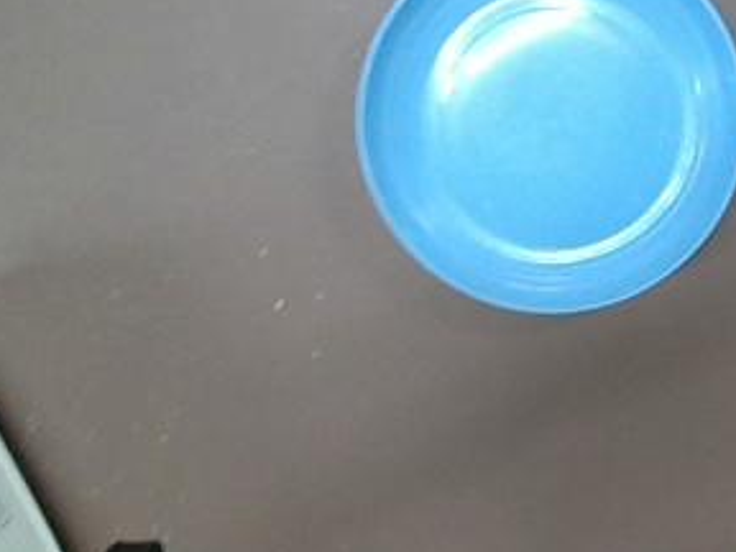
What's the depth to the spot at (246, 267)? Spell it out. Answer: Five hundred fifty-eight millimetres
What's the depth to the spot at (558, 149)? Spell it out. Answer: Five hundred nine millimetres
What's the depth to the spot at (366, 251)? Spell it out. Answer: Five hundred forty-five millimetres
